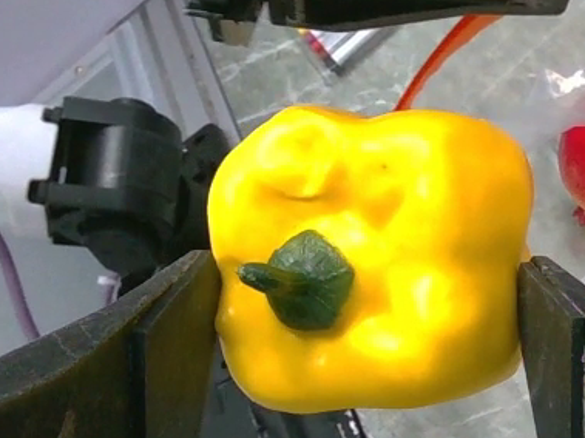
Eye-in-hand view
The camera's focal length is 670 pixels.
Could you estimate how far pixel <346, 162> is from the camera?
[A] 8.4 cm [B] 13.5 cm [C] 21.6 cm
[B] 13.5 cm
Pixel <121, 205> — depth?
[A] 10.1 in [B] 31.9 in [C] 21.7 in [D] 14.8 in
[D] 14.8 in
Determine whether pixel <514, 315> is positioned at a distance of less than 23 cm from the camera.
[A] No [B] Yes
[B] Yes
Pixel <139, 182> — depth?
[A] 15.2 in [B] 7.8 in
[A] 15.2 in
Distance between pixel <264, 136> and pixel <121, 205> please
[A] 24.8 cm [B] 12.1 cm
[A] 24.8 cm
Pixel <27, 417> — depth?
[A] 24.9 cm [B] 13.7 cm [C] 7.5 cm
[C] 7.5 cm
